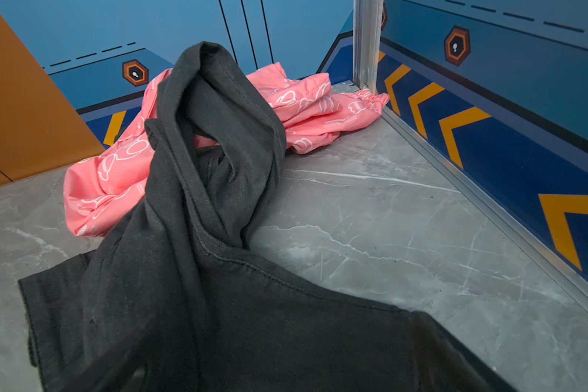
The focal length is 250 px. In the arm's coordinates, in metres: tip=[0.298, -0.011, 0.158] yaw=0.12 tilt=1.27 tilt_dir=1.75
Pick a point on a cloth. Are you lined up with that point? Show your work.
Cloth: at (272, 342)
Going straight down, the gripper lands at: (316, 387)
Gap right in the image ~ -0.034 m
Gap up in the image ~ 0.028 m
Image right, in the arm's axes = (cos(yaw), sin(yaw)) = (cos(0.12), sin(0.12)) = (0.993, 0.120)
Image up, in the arm's axes = (-sin(yaw), cos(yaw)) = (-0.120, 0.993)
Move = gap right * image right + gap up * image up = -0.034 * (0.993, 0.120) + 0.028 * (-0.120, 0.993) = (-0.037, 0.024) m
Target = tip + move = (0.298, -0.011) + (-0.037, 0.024) = (0.261, 0.013) m
Distance to move = sqrt((-0.037)**2 + 0.024**2) = 0.044 m
Lined up (within 0.02 m)? 0.044 >= 0.02, so no
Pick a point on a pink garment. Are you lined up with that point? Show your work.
Pink garment: at (105, 181)
Going straight down, the gripper lands at: (316, 387)
Gap right in the image ~ -0.228 m
Gap up in the image ~ 0.181 m
Image right, in the arm's axes = (cos(yaw), sin(yaw)) = (cos(0.12), sin(0.12)) = (0.993, 0.120)
Image up, in the arm's axes = (-sin(yaw), cos(yaw)) = (-0.120, 0.993)
Move = gap right * image right + gap up * image up = -0.228 * (0.993, 0.120) + 0.181 * (-0.120, 0.993) = (-0.248, 0.152) m
Target = tip + move = (0.298, -0.011) + (-0.248, 0.152) = (0.050, 0.141) m
Distance to move = sqrt((-0.248)**2 + 0.152**2) = 0.291 m
Lined up (within 0.02 m)? 0.291 >= 0.02, so no
